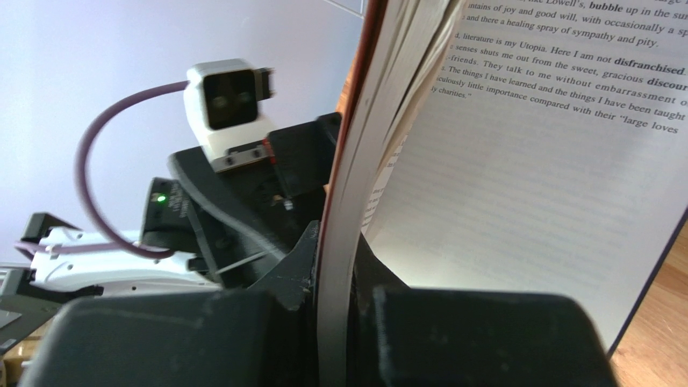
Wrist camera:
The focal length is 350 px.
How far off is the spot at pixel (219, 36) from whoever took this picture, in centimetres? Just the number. 64.3
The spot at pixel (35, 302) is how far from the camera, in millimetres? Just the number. 365
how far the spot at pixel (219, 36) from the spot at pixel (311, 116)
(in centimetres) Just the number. 23.4
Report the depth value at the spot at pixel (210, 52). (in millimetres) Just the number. 651
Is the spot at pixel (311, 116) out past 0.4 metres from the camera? Yep
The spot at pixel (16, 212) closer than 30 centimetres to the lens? Nope
